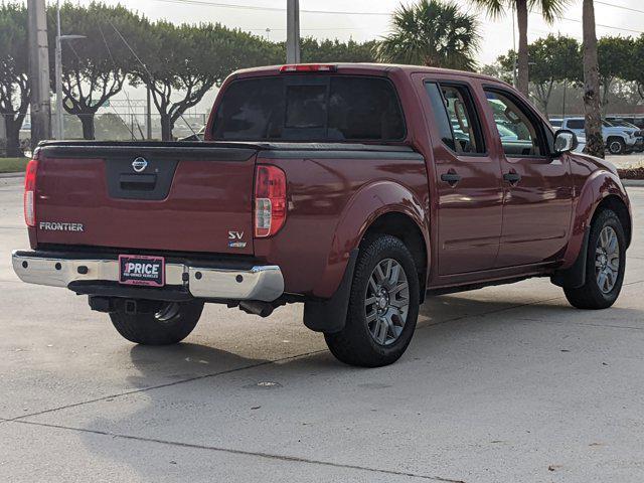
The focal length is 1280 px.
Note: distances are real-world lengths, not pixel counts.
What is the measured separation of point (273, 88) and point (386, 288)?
72.2 inches

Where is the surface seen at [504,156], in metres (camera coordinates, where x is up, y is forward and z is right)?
(0.60, 9.03, 1.29)

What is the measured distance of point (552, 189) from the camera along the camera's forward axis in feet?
31.1

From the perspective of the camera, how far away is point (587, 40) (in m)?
32.3

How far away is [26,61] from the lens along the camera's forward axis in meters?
63.7

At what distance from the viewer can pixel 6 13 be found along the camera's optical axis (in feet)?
214

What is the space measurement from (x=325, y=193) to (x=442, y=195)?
133 cm

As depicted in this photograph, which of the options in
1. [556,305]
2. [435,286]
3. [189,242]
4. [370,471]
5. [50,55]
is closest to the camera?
[370,471]

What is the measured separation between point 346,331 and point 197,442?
6.00ft

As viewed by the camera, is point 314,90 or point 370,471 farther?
point 314,90

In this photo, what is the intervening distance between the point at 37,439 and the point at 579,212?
5193mm

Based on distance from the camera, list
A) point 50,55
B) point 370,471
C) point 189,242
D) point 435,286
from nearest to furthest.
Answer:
point 370,471 → point 189,242 → point 435,286 → point 50,55

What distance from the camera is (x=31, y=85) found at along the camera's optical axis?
132ft

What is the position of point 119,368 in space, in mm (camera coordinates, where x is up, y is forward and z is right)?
(-770, 7727, -1227)

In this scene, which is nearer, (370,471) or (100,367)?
(370,471)

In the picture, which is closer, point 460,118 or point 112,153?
point 112,153

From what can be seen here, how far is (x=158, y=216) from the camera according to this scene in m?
7.19

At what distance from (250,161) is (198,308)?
1.99 m

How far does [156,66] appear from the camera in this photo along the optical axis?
230 feet

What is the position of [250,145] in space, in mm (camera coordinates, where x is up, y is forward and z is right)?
(520, 6906, -389)

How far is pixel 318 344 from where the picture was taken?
28.3ft

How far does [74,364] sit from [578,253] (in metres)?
4.07

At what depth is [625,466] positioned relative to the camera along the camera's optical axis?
544cm
